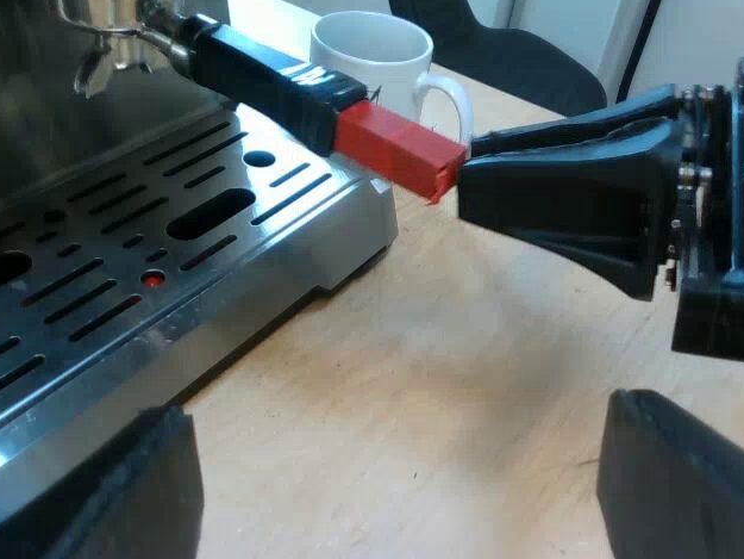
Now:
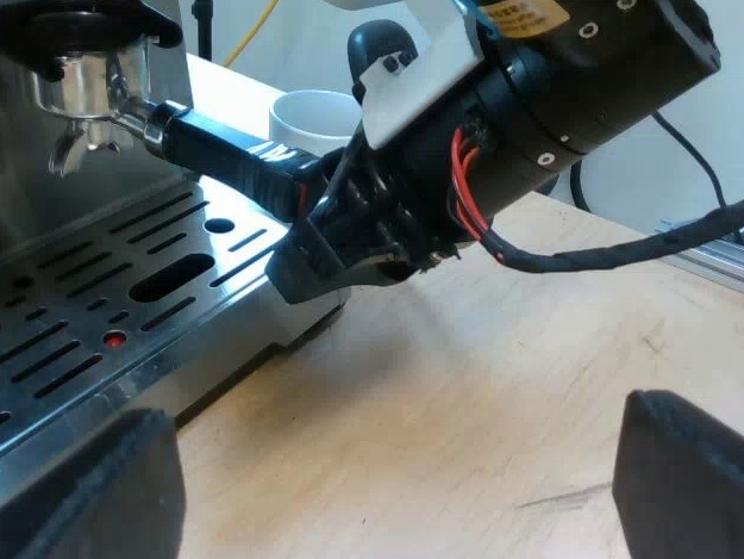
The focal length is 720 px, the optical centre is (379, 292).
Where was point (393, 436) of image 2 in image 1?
[444, 386]
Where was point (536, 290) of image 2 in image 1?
hidden
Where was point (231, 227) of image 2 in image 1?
[271, 160]
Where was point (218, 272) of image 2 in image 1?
[259, 209]
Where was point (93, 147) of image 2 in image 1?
[121, 66]
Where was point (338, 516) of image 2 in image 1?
[389, 470]
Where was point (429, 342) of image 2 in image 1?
[479, 287]
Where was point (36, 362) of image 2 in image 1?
[70, 302]
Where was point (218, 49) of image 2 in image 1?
out of view
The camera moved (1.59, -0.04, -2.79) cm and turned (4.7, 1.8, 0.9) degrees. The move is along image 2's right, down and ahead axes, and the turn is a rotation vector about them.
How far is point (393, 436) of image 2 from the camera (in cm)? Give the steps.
Match in image 1: (444, 386)
Lens distortion: small
Corrected for the turn = (444, 386) rotated by (-4.7, -1.8, -0.9) degrees = (424, 446)
Parallax in x = 424 − 393 = 31 px
Pixels from centre = 424 − 379 = 45 px
Depth = (focal length × move right − pixels from centre × move ahead) ÷ parallax = (720 × 1.59 − 45 × (-2.79)) ÷ 31 = (1144.8 − (-125.55)) ÷ 31 = 1270.35 ÷ 31 = 41.0 cm
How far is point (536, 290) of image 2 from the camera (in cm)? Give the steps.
Match in image 1: hidden, so can't triangulate
Depth ≈ 54.0 cm
